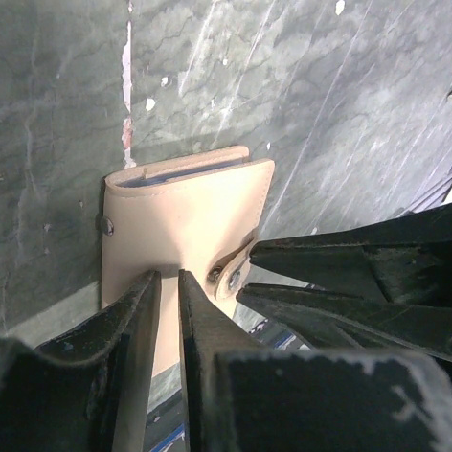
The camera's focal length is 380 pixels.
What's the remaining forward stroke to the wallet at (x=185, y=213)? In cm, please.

1.2 cm

